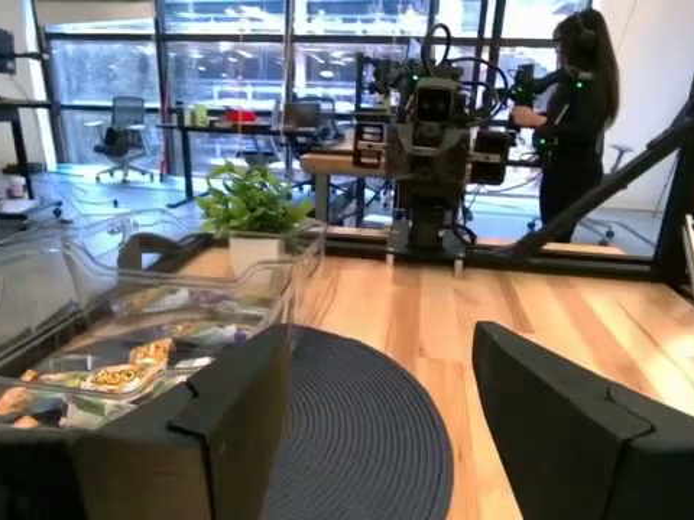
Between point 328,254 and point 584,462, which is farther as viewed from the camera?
point 328,254

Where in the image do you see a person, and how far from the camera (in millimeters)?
(581,100), 1931 millimeters

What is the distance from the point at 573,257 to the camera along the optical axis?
76.8 cm

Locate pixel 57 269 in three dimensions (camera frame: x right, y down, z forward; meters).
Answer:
(-0.288, 0.009, 0.459)

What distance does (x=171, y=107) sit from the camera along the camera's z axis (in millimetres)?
4836

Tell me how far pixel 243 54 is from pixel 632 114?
3.529 metres

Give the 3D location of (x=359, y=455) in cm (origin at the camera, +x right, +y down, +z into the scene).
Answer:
(0.9, 14.3, 34.0)

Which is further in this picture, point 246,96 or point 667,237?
point 246,96

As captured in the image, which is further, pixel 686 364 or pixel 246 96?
pixel 246 96

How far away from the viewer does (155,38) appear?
184.02 inches

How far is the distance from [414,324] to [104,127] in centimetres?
537.5

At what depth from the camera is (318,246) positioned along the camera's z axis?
0.536 meters

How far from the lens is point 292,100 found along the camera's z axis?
467.7 cm

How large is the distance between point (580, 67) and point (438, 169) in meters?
1.769

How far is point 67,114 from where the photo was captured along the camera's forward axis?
4957 mm

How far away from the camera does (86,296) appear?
51.5cm

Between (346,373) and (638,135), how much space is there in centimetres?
424.4

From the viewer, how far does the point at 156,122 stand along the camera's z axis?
4.912 m
